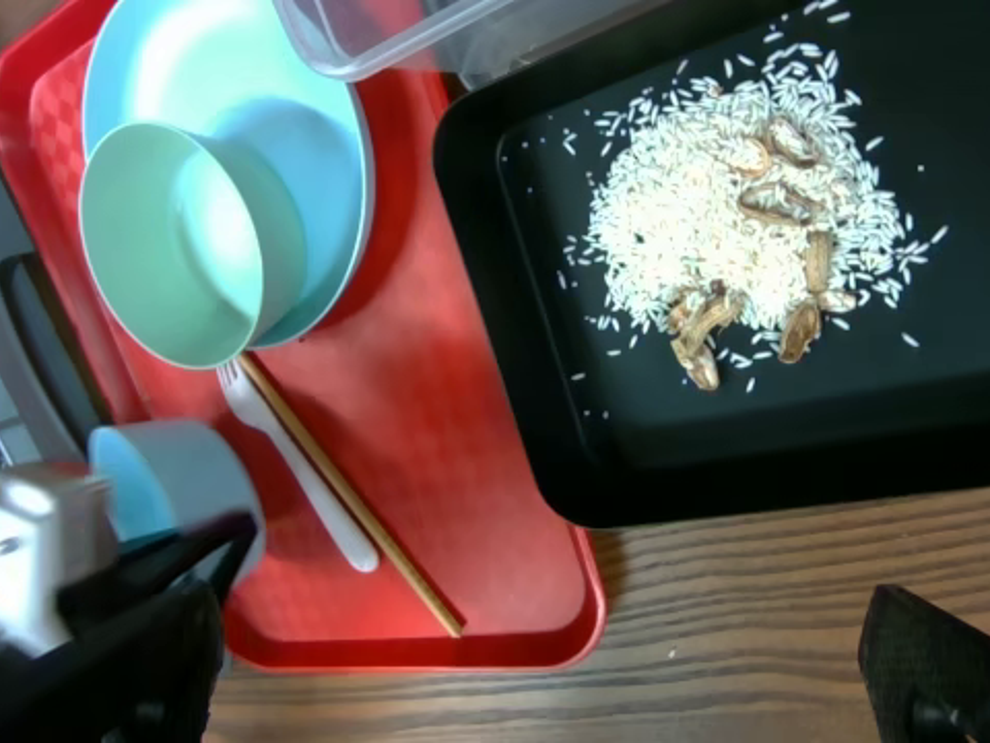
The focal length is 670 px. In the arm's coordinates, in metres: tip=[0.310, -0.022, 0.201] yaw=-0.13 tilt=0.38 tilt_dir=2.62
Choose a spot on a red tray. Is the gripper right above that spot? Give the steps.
Red tray: at (388, 380)
Spot straight below the gripper: (709, 326)
Gap right in the image ≈ -0.165 m
Gap up in the image ≈ -0.047 m
Image right, in the arm's axes = (cos(yaw), sin(yaw)) = (cos(-0.13), sin(-0.13)) = (0.992, -0.130)
Image up, in the arm's axes = (-sin(yaw), cos(yaw)) = (0.130, 0.992)
Move = gap right × image right + gap up × image up = -0.165 × (0.992, -0.130) + (-0.047) × (0.130, 0.992) = (-0.170, -0.025) m
Goal = tip + move = (0.310, -0.022) + (-0.170, -0.025) = (0.140, -0.047) m
Length of the move = √((-0.170)² + (-0.025)²) = 0.172 m
Lined up (within 0.02 m)? 0.172 ≥ 0.02, so no
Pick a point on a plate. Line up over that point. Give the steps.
Plate: at (196, 65)
Spot straight below the gripper: (709, 326)
Gap right in the image ≈ -0.264 m
Gap up in the image ≈ 0.112 m
Image right, in the arm's axes = (cos(yaw), sin(yaw)) = (cos(-0.13), sin(-0.13)) = (0.992, -0.130)
Image up, in the arm's axes = (-sin(yaw), cos(yaw)) = (0.130, 0.992)
Move = gap right × image right + gap up × image up = -0.264 × (0.992, -0.130) + 0.112 × (0.130, 0.992) = (-0.247, 0.145) m
Goal = tip + move = (0.310, -0.022) + (-0.247, 0.145) = (0.063, 0.123) m
Length of the move = √((-0.247)² + 0.145²) = 0.286 m
Lined up already (within 0.02 m)? 0.286 ≥ 0.02, so no
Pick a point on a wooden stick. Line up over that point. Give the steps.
Wooden stick: at (265, 384)
Spot straight below the gripper: (709, 326)
Gap right in the image ≈ -0.247 m
Gap up in the image ≈ -0.057 m
Image right, in the arm's axes = (cos(yaw), sin(yaw)) = (cos(-0.13), sin(-0.13)) = (0.992, -0.130)
Image up, in the arm's axes = (-sin(yaw), cos(yaw)) = (0.130, 0.992)
Move = gap right × image right + gap up × image up = -0.247 × (0.992, -0.130) + (-0.057) × (0.130, 0.992) = (-0.252, -0.024) m
Goal = tip + move = (0.310, -0.022) + (-0.252, -0.024) = (0.058, -0.046) m
Length of the move = √((-0.252)² + (-0.024)²) = 0.253 m
Lined up already (within 0.02 m)? 0.253 ≥ 0.02, so no
